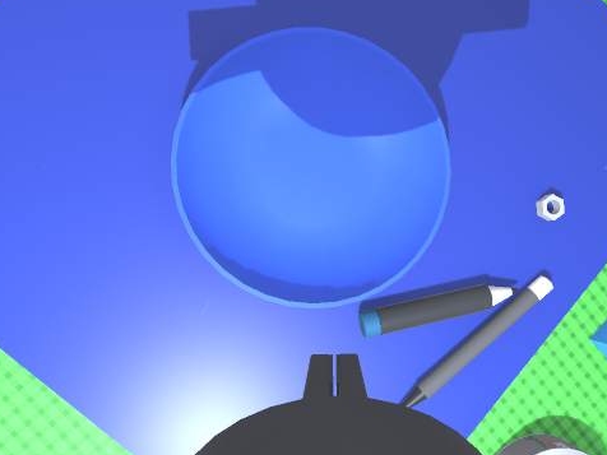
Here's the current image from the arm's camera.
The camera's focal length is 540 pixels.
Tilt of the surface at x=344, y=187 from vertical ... 90 degrees
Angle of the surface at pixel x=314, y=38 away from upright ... 26 degrees
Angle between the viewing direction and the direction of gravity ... 7 degrees
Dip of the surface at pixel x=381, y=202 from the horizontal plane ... 27 degrees
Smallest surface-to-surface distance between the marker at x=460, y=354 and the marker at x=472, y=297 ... 0.5cm
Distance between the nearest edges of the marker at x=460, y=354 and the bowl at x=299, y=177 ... 7.7cm
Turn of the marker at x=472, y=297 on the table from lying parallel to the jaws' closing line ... 10 degrees
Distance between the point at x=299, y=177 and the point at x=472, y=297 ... 13.9cm
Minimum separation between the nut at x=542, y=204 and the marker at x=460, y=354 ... 4.0cm
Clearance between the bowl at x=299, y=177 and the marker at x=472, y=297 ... 2.3cm
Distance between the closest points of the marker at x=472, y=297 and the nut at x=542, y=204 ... 5.4cm
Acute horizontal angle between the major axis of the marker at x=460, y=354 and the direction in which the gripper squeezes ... 37 degrees
